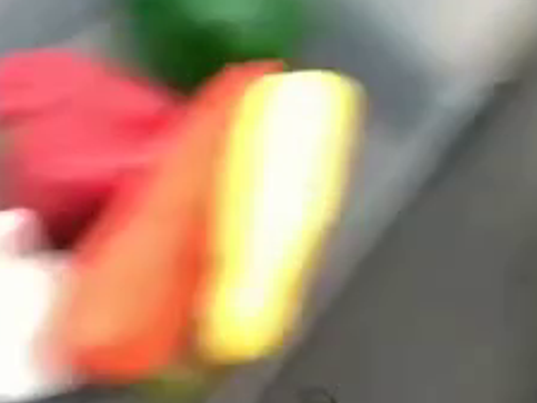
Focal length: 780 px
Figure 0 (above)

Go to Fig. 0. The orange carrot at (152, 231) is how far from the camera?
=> roughly 10.7 inches
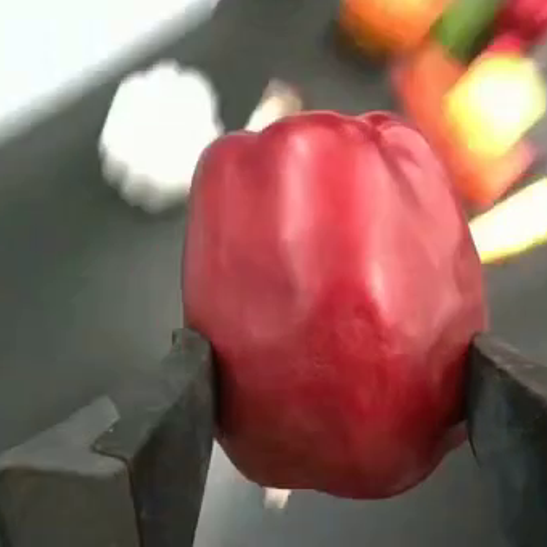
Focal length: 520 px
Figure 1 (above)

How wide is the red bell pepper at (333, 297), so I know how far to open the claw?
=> roughly 2.4 inches
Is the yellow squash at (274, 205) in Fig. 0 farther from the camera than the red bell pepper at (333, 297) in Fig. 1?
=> yes
